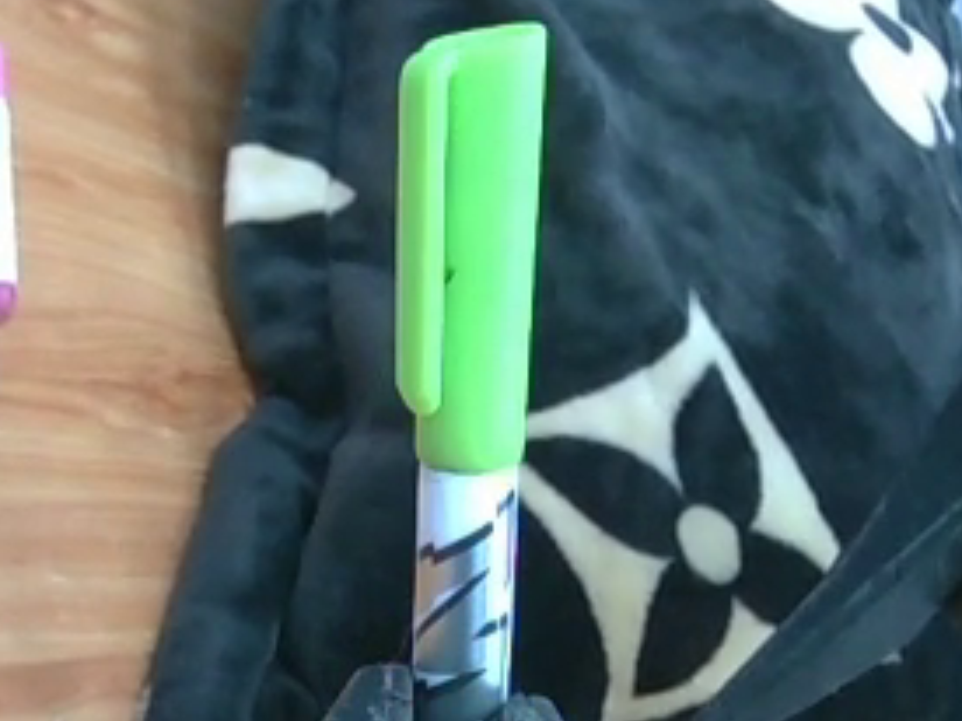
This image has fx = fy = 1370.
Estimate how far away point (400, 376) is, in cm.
12.9
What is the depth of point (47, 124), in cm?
48.2
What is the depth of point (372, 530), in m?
0.396
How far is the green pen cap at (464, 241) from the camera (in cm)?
12.1
